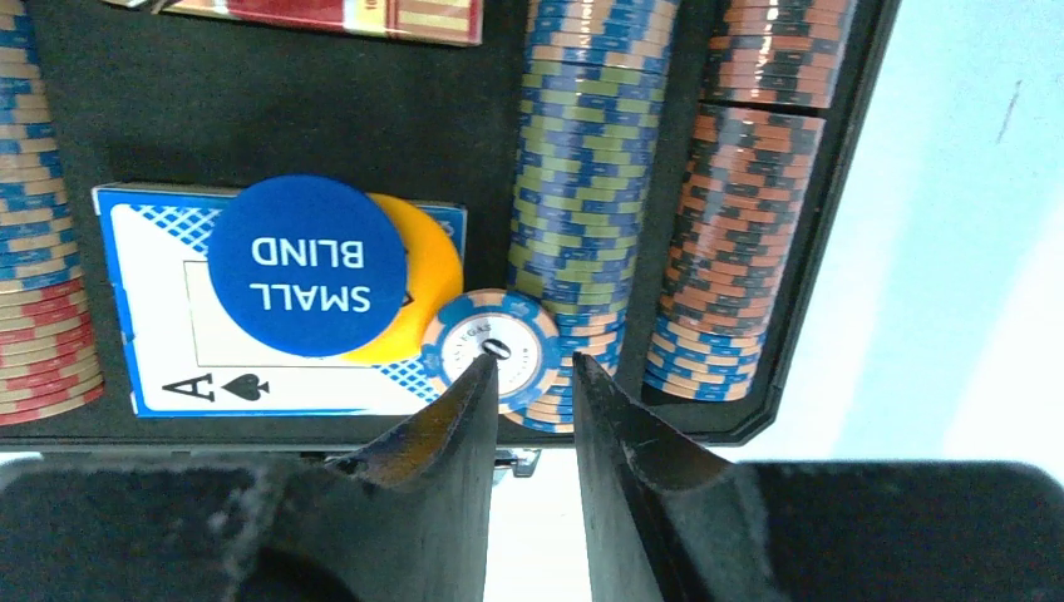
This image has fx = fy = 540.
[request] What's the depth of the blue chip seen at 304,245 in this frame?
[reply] about 5.3 inches
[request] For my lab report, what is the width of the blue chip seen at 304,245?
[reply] about 1.9 inches
